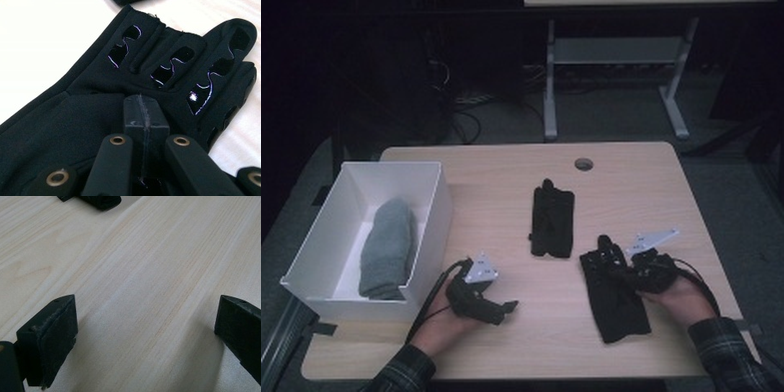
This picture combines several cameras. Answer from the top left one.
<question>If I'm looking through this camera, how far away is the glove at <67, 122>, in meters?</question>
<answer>0.09 meters.</answer>
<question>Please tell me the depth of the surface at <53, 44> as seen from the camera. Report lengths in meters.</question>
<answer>0.14 meters.</answer>
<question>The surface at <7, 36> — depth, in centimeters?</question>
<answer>14 centimeters.</answer>
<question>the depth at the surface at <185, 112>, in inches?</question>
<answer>4 inches.</answer>
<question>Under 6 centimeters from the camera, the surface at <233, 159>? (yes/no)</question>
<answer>No.</answer>
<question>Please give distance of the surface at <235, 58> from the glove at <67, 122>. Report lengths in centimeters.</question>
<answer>10 centimeters.</answer>
